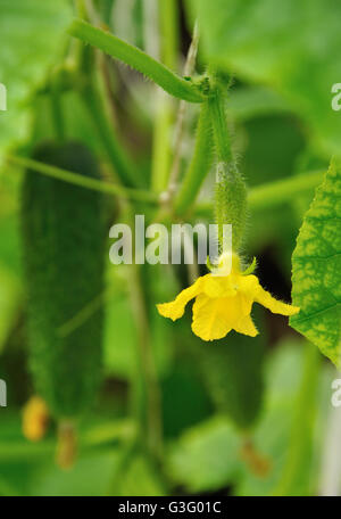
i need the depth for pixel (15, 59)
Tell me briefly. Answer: Looks like 332 mm.
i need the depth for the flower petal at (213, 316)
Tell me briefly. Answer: Looks like 338 mm.
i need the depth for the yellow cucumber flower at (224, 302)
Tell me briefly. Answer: Looks like 338 mm.
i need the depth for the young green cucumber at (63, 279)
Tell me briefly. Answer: Looks like 445 mm.
